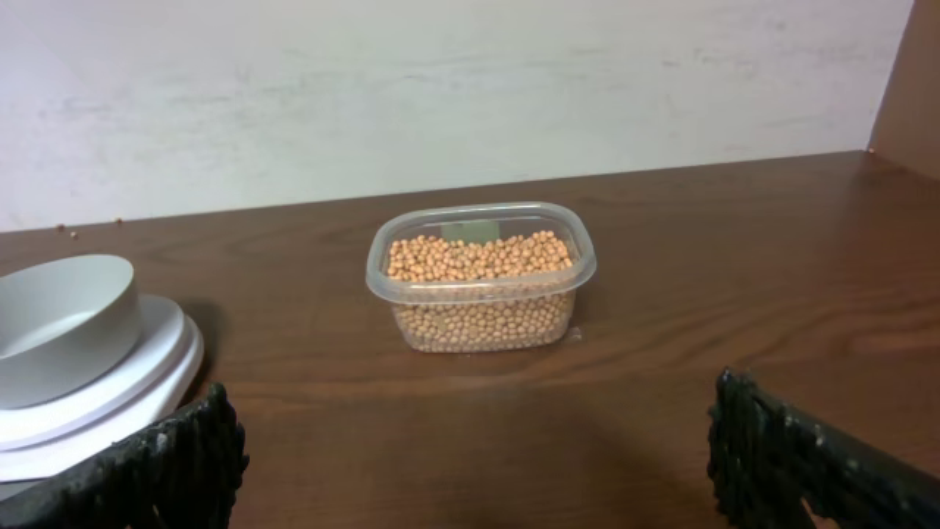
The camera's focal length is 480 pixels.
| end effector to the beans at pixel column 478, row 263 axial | 0.26 meters |
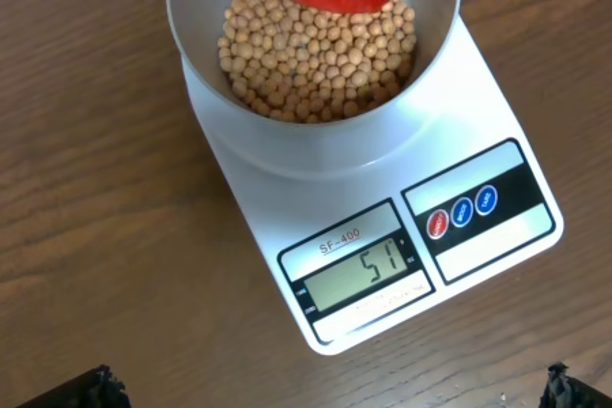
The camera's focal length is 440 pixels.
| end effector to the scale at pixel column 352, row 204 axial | 0.15 meters |
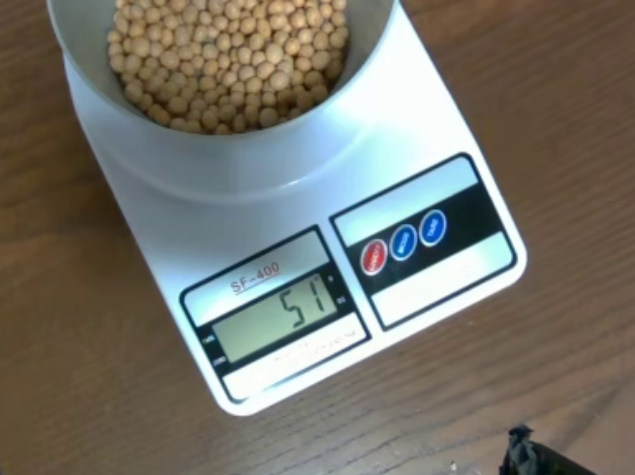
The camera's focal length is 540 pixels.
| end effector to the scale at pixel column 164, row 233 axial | 0.15 meters |
